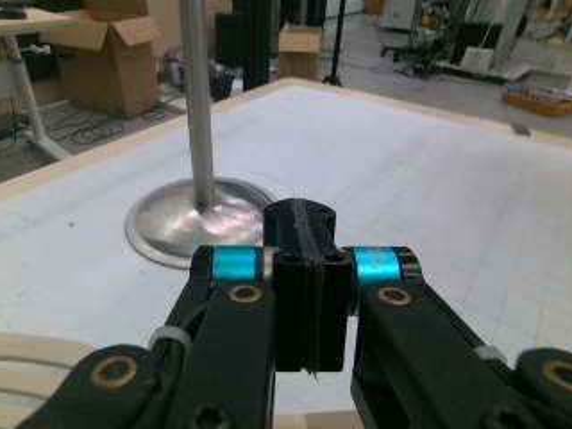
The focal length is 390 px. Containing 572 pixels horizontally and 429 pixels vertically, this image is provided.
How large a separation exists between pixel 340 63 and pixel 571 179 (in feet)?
10.523

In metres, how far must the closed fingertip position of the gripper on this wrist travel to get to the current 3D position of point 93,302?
0.218

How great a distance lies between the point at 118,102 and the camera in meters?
2.147

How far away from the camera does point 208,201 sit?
35.6 cm

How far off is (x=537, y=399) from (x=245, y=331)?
0.132 feet

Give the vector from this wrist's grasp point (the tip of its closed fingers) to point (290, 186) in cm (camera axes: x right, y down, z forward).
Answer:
(0.3, -3.8, 31.3)

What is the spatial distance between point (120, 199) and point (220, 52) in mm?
2873

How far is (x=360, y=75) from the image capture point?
122.96 inches

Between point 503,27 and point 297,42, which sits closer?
point 297,42

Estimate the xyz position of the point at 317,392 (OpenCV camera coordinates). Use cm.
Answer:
(1.8, 10.4, 22.9)

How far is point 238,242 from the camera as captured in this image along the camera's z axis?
33.3cm

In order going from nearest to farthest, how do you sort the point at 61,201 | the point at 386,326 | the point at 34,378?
the point at 386,326 → the point at 34,378 → the point at 61,201

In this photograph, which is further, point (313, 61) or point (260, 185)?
point (313, 61)

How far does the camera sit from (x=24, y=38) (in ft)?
5.850

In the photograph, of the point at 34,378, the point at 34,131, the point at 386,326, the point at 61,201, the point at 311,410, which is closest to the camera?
the point at 386,326

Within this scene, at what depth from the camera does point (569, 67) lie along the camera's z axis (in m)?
3.338

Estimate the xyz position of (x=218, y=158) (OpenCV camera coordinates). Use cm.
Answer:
(-8.3, -6.9, 47.4)

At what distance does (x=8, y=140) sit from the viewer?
1.895 meters

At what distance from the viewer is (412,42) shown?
12.051 feet

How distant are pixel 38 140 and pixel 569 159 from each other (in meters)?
1.994

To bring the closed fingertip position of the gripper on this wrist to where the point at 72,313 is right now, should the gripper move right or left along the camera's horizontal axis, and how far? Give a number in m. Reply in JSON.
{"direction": "left", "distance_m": 0.151}

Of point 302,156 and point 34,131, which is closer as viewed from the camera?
point 302,156

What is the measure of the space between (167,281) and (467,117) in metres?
0.572

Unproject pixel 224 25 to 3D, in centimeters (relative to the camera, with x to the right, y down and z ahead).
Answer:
(-45.7, -139.1, 282.4)

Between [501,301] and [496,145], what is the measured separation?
1.044 feet

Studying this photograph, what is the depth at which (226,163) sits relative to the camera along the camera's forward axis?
463 mm

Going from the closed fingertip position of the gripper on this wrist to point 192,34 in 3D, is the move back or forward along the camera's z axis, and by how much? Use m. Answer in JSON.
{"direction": "forward", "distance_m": 0.159}
